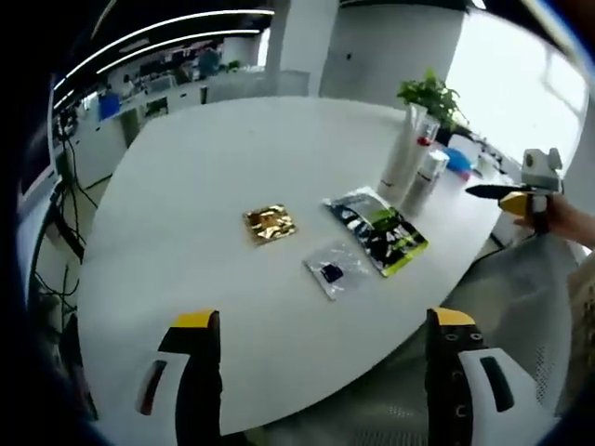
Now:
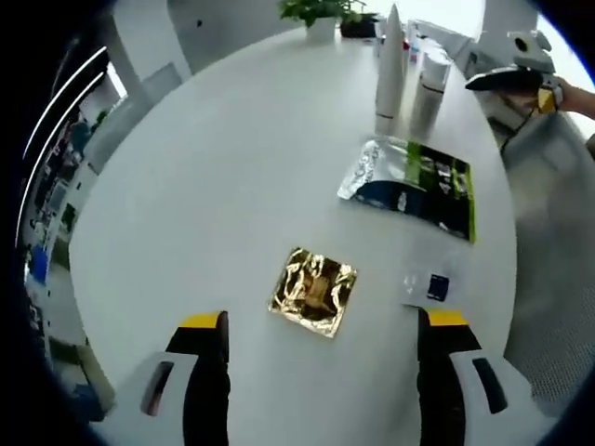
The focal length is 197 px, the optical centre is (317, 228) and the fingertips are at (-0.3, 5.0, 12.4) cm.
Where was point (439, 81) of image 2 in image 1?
[430, 171]
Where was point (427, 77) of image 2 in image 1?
[422, 166]
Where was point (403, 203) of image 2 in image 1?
[352, 225]
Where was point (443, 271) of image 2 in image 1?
[343, 268]
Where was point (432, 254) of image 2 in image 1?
[346, 256]
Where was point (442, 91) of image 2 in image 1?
[431, 180]
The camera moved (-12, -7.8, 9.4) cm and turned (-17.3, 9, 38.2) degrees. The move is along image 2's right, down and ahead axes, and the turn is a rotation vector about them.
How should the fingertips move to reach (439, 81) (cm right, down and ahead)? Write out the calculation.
Match in image 1: (430, 171)
Lens distortion: too large to triangulate
Depth ≈ 14.5 cm
Right of the camera ≈ 14.0 cm
Down from the camera ≈ -16.9 cm
From the fingertips = (right, down, depth) - fingertips = (14.0, -16.9, 14.5) - (-0.3, 5.0, 12.4) = (14.3, -21.9, 2.1) cm
Would the fingertips close on that exact spot? no
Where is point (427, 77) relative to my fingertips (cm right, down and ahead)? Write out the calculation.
Match in image 1: (422, 166)
Lens distortion: too large to triangulate
Depth ≈ 14.9 cm
Right of the camera ≈ 12.6 cm
Down from the camera ≈ -17.3 cm
From the fingertips = (right, down, depth) - fingertips = (12.6, -17.3, 14.9) - (-0.3, 5.0, 12.4) = (12.9, -22.3, 2.5) cm
Would the fingertips close on that exact spot? no
